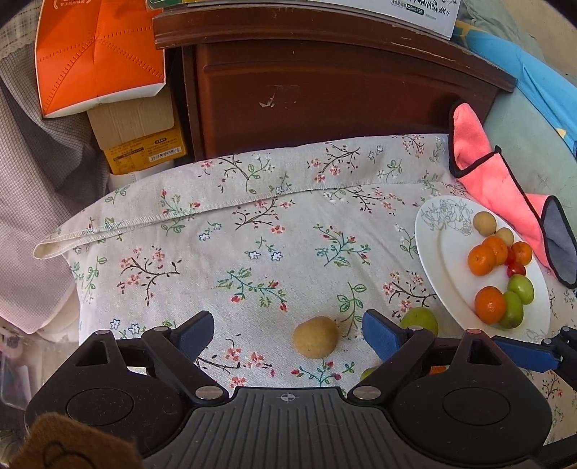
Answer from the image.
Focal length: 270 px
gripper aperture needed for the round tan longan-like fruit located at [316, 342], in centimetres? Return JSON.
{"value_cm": 3.0}

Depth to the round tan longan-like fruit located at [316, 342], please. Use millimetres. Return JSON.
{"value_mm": 159}

